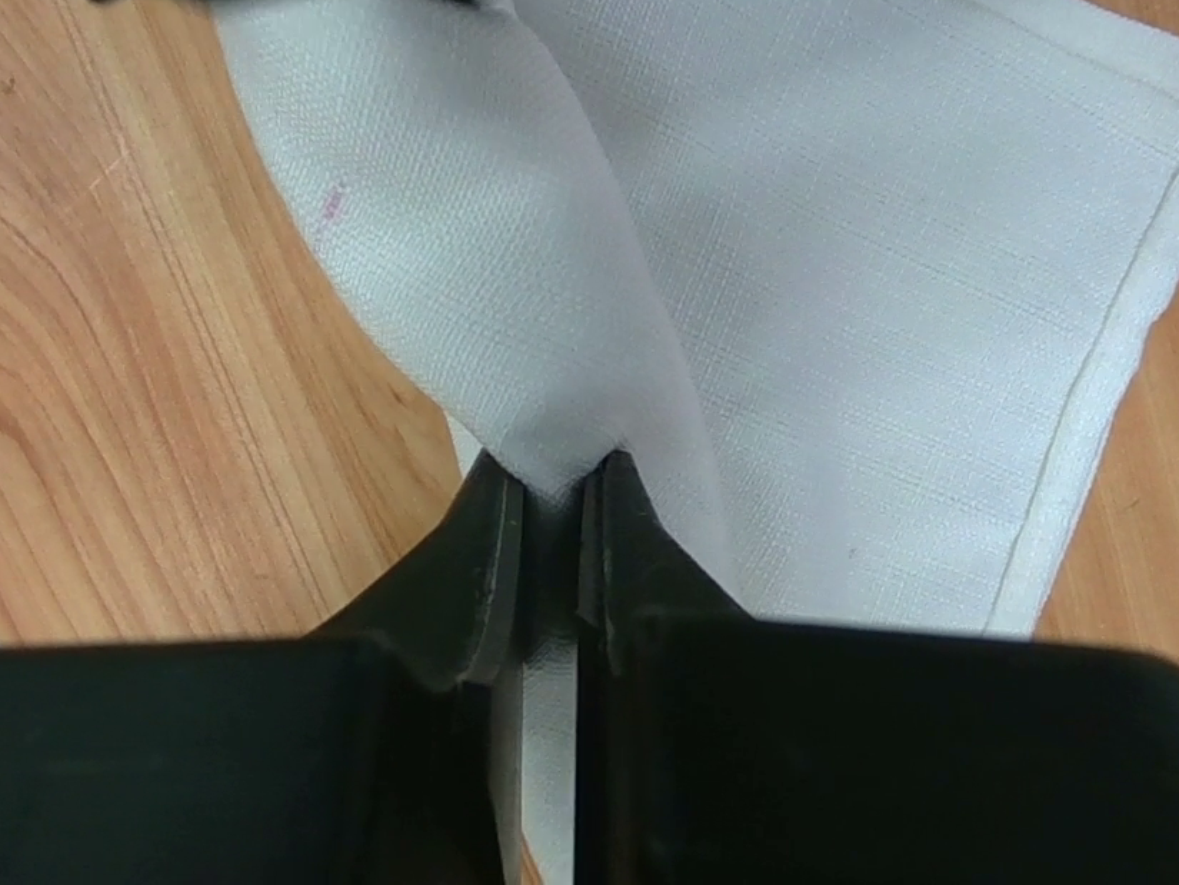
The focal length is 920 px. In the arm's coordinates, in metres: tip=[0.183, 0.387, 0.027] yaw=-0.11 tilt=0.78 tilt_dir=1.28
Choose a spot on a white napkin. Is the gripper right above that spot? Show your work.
White napkin: pixel (753, 203)
Where the gripper would land: (531, 455)
Gap right in the image ≈ 0.039 m
Gap up in the image ≈ 0.044 m
Image right, in the arm's axes = (cos(yaw), sin(yaw)) = (cos(-0.11), sin(-0.11)) = (0.994, -0.110)
Image up, in the arm's axes = (-sin(yaw), cos(yaw)) = (0.110, 0.994)
Move = gap right × image right + gap up × image up = 0.039 × (0.994, -0.110) + 0.044 × (0.110, 0.994) = (0.044, 0.039) m
New position = tip + move = (0.183, 0.387) + (0.044, 0.039) = (0.227, 0.426) m
Length of the move = √(0.044² + 0.039²) = 0.059 m
Lined up (within 0.02 m)? 0.059 ≥ 0.02, so no
